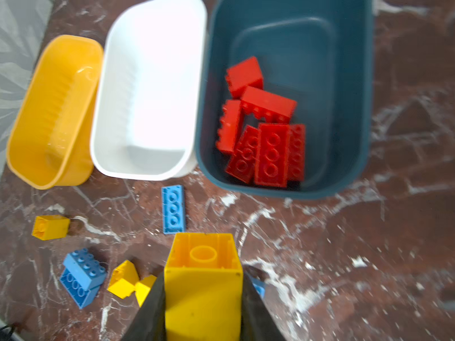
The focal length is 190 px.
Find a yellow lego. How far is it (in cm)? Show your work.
Position in the image: (202, 270)
Opposite edges: (164, 287), (242, 287)
Apparent size = 242 - 164 = 78 px
Real size: about 3.1 cm
Depth = focal length * real size / apparent size = 190 * 3.1 / 78 = 7.6 cm
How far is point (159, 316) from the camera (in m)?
0.070
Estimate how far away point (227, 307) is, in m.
0.078
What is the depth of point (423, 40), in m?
0.219
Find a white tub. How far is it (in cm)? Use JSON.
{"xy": [142, 139], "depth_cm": 33.0}
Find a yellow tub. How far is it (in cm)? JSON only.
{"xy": [49, 160], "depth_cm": 39.8}
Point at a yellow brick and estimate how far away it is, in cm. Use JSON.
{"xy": [125, 277], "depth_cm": 27.8}
